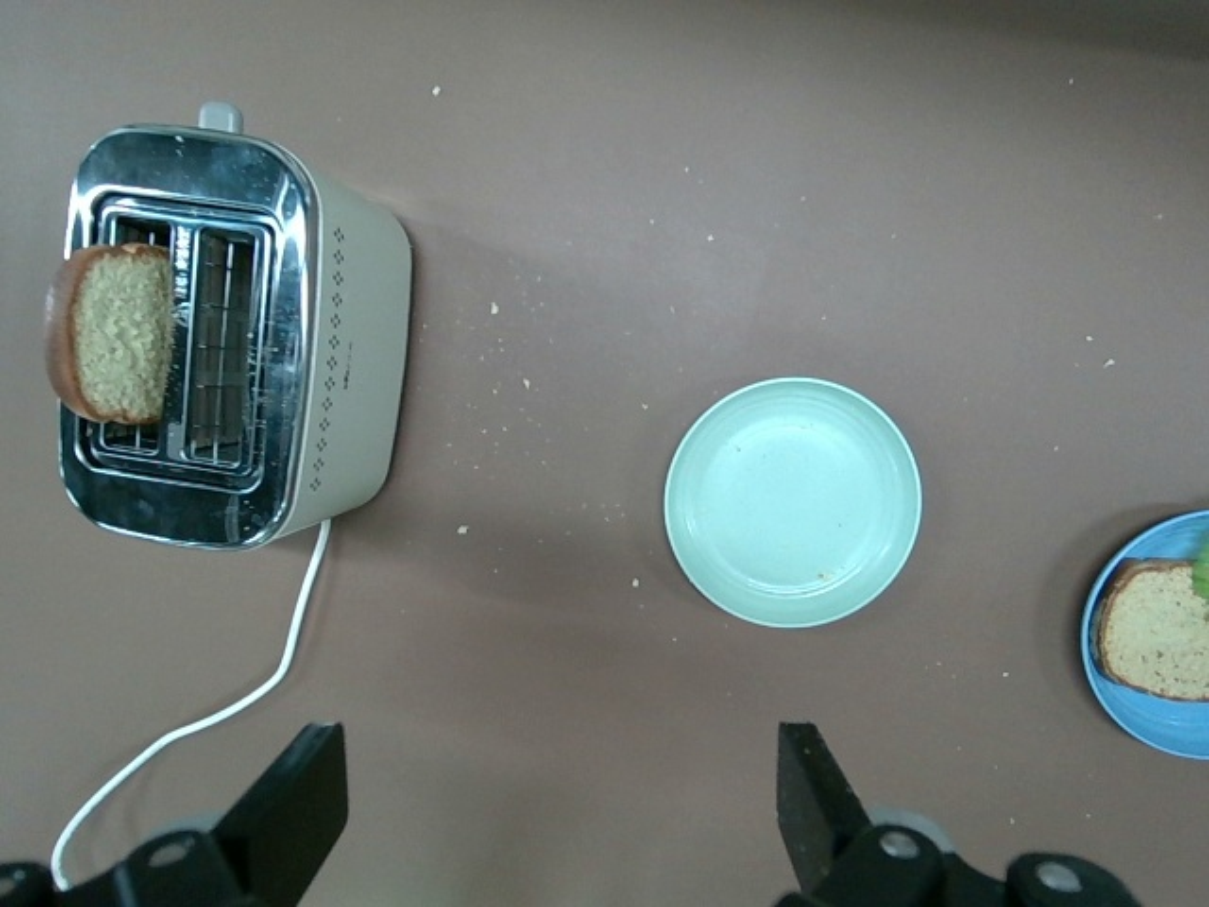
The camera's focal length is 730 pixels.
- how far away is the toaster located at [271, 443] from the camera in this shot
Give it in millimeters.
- 433 millimeters.
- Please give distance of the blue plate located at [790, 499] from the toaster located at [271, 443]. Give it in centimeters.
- 38 centimeters.
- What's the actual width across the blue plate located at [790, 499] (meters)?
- 0.20 meters.
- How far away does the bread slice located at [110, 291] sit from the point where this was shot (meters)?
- 0.41 meters.
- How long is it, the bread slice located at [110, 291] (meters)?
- 0.10 meters.
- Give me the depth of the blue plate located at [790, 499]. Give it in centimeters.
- 59 centimeters.
